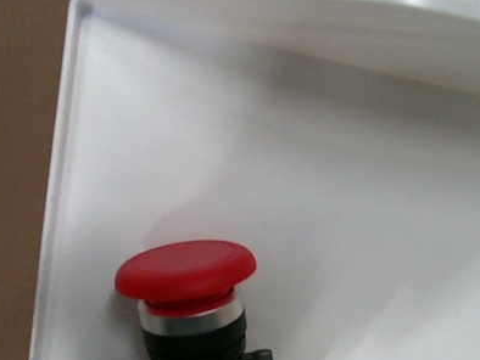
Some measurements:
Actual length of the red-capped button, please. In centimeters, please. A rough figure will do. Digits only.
4

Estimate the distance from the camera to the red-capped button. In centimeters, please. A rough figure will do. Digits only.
13

